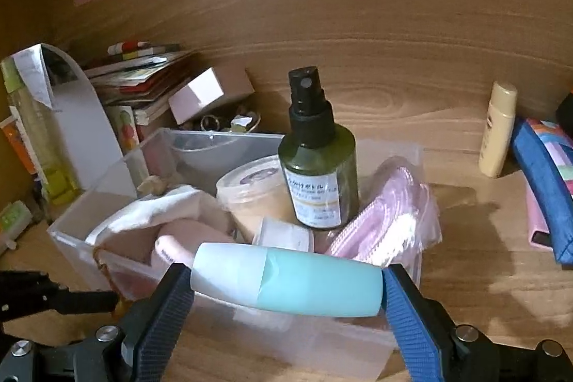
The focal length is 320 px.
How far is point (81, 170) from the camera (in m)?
0.374
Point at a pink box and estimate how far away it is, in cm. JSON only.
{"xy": [212, 86], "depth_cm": 31.0}
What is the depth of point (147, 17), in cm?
34.8
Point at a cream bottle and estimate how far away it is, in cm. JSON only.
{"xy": [499, 130], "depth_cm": 26.3}
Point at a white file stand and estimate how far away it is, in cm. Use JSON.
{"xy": [83, 125], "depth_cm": 32.0}
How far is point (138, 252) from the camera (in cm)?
19.6
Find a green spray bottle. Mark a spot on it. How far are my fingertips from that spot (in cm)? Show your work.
Where the fingertips would meet: at (286, 277), depth ≈ 12.9 cm
Green spray bottle: at (321, 166), depth ≈ 15.5 cm
Ahead = object depth - fingertip depth = 15.5 - 12.9 = 2.6 cm
Right of the fingertips ≈ 1.7 cm
Down from the fingertips ≈ -4.7 cm
Distance = √(ahead² + right² + down²) = √(2.6² + 1.7² + (-4.7)²) = 5.6 cm
